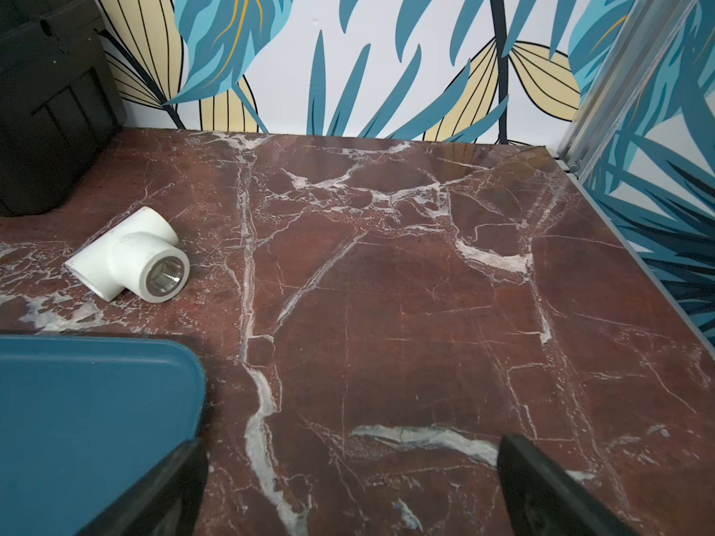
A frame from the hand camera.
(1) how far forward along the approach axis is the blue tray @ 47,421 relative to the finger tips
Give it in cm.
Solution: 5.1 centimetres forward.
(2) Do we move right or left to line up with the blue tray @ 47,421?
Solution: It's left for the blue tray @ 47,421.
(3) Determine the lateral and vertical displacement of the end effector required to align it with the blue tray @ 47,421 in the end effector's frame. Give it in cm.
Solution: Move 16.1 centimetres left and 5.1 centimetres down.
